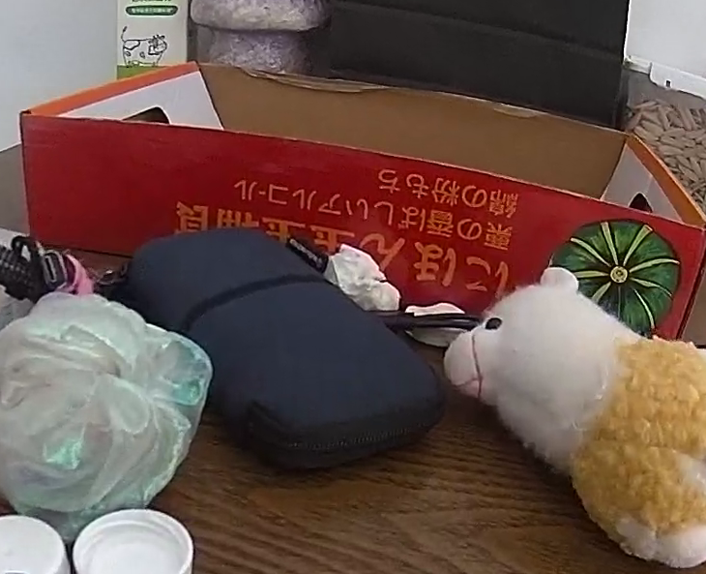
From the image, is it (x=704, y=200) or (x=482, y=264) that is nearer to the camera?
(x=482, y=264)

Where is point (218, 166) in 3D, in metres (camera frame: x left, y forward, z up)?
(0.057, 0.307, 0.053)

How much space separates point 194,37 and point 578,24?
35.2 centimetres

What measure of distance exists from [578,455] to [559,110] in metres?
0.447

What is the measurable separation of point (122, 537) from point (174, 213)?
18.8 cm

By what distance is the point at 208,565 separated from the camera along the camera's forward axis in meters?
0.168

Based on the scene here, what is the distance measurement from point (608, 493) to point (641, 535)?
1.5 cm

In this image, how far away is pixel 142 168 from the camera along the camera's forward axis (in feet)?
1.030

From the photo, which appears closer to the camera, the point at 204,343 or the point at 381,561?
the point at 381,561

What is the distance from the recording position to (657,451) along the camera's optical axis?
0.563 ft

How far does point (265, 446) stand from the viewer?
19.8cm

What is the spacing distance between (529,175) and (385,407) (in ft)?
1.091

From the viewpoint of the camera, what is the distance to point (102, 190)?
0.323 metres

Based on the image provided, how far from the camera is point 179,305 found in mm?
243

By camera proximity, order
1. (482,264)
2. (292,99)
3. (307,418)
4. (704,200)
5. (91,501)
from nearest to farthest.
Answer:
1. (91,501)
2. (307,418)
3. (482,264)
4. (292,99)
5. (704,200)

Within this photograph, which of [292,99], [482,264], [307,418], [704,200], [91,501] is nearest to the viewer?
[91,501]

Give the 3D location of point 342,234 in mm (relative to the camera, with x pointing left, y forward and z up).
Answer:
(4, 309, 22)

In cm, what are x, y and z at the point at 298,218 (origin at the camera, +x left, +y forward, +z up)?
(2.3, 30.9, 3.0)

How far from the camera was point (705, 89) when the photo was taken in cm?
53.4

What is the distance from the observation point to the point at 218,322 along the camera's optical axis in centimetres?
23.1

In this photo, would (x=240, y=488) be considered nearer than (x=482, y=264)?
Yes

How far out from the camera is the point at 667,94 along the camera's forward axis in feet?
1.813

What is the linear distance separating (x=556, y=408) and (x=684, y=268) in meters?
0.121
